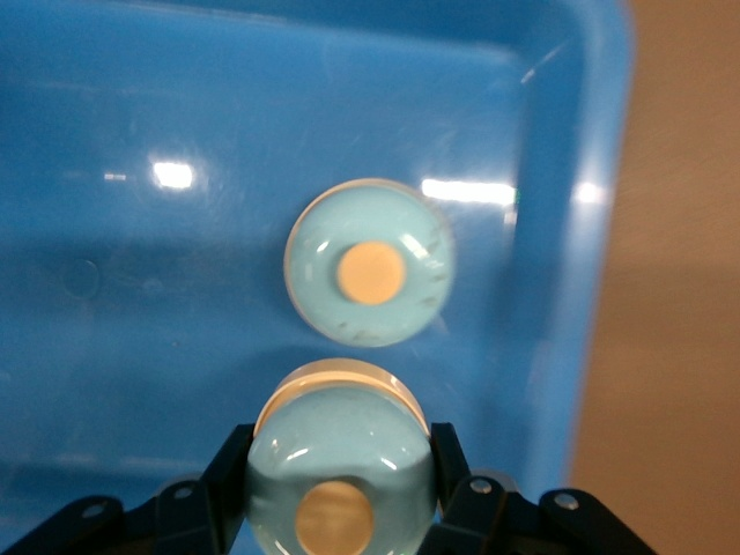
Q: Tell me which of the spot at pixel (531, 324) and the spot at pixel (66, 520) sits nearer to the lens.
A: The spot at pixel (66, 520)
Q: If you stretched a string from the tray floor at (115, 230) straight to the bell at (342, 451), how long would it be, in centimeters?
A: Roughly 13.0 centimeters
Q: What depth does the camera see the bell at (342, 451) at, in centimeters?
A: Roughly 12.4 centimeters
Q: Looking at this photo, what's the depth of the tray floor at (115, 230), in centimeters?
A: Roughly 18.0 centimeters
